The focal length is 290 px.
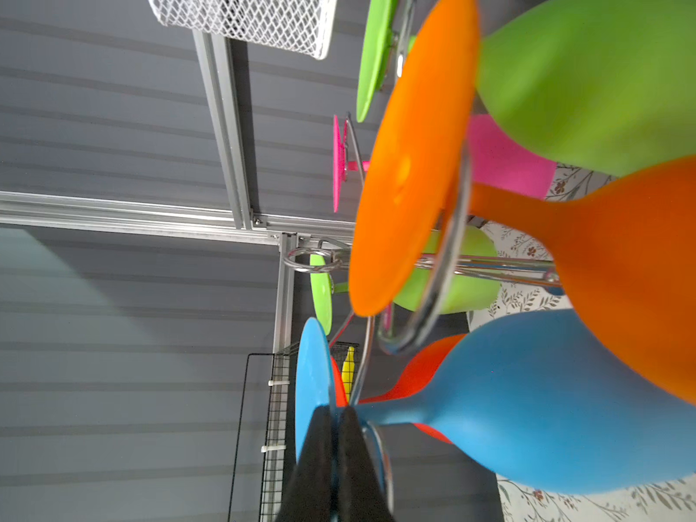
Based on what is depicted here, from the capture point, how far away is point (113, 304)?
1.669 ft

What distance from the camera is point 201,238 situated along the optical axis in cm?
58.9

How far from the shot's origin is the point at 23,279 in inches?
19.33

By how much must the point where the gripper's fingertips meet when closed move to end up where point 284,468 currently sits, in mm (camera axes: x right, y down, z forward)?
(-96, 258, 370)

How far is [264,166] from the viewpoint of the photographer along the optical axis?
47.5cm

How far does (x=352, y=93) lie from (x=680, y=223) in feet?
1.168

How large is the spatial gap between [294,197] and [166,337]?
0.328m

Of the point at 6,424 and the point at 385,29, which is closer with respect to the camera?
the point at 385,29

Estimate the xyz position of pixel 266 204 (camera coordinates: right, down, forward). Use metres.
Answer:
(-0.163, -0.105, 0.568)

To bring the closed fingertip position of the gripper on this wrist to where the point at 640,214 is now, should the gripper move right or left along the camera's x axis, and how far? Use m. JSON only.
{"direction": "right", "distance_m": 0.079}

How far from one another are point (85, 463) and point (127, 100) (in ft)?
1.613

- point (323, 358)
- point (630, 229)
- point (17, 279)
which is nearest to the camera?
point (630, 229)

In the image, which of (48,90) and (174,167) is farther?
(174,167)

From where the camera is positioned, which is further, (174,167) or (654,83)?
(174,167)

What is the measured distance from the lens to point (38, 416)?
1.408ft

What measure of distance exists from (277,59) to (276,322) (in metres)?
0.392

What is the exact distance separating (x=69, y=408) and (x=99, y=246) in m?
0.263

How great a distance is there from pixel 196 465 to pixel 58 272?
405mm

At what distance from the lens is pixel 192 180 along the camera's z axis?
0.500 meters

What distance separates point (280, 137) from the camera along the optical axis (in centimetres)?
42.0

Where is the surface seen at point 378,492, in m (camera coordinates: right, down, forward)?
(0.006, 0.045, 0.062)

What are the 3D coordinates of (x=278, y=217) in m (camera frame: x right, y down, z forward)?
(-0.148, -0.085, 0.603)

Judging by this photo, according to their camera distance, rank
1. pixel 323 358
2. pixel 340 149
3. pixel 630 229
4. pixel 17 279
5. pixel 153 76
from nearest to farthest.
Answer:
1. pixel 630 229
2. pixel 323 358
3. pixel 340 149
4. pixel 153 76
5. pixel 17 279

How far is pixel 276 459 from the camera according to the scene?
1.515 ft

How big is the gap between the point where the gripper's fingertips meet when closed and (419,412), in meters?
0.034

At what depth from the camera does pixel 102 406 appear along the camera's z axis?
1.483ft

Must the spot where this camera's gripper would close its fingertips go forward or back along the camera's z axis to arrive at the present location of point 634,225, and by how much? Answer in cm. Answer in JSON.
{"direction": "back", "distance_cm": 1.8}
